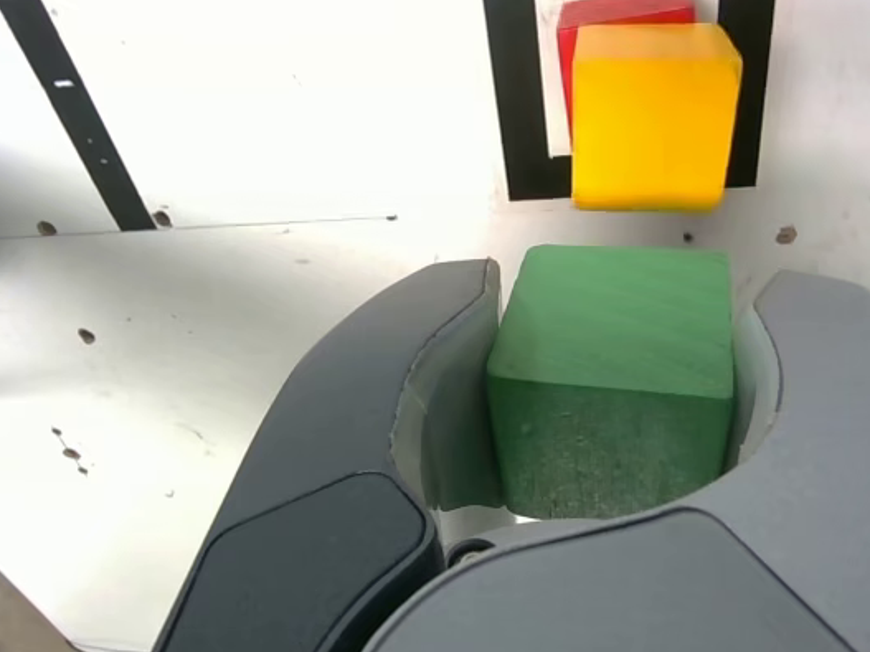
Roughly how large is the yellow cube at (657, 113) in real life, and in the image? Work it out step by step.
Real size ≈ 4.8 cm
Opposite edges: (657, 25), (657, 208)
Size in pixels = 208 - 25 = 183 px
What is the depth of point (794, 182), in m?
0.248
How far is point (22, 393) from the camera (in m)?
0.391
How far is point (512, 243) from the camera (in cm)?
28.2
